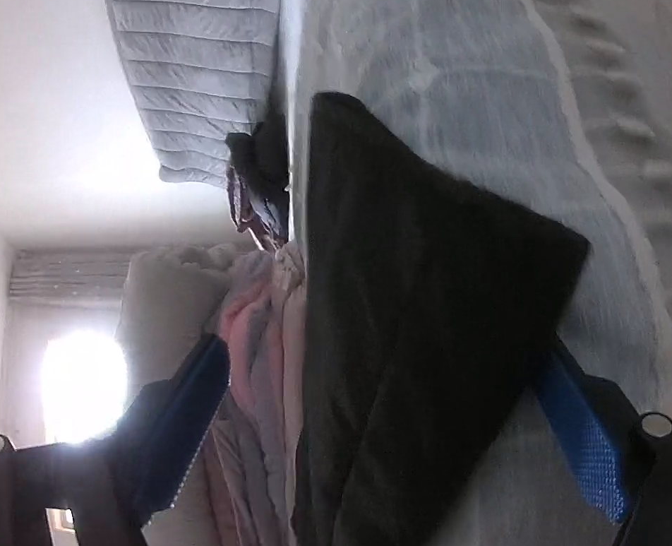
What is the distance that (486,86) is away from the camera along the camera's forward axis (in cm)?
15.4

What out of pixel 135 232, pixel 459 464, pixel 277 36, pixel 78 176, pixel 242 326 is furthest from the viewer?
pixel 135 232

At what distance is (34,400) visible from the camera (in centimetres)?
229.9

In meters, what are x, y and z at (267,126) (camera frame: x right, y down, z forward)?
(-0.257, -0.528, 1.511)

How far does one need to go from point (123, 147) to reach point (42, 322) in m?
1.488

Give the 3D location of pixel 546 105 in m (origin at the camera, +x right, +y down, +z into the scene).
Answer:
(0.083, -0.065, 0.148)

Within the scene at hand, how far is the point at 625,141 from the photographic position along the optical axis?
5.47 inches

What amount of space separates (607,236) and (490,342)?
0.055 m

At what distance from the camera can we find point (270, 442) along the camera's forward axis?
0.747 meters

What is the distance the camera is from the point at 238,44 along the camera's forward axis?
1.310 m

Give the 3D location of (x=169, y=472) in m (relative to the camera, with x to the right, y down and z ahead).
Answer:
(-0.031, 0.038, 0.071)

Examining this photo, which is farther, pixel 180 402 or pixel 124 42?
pixel 124 42

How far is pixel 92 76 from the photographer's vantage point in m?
1.473

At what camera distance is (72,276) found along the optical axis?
2.598 metres

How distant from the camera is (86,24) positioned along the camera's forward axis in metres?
1.233

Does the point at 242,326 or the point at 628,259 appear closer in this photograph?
the point at 628,259

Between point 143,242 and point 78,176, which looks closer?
point 78,176

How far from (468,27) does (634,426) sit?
0.175m

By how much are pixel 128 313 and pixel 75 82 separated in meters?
1.349

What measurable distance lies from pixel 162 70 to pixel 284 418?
137.5 centimetres

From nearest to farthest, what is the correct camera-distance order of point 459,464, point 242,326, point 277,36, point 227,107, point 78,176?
point 459,464 → point 242,326 → point 277,36 → point 227,107 → point 78,176

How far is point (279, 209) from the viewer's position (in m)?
1.382

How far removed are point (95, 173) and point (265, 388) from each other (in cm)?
190.3
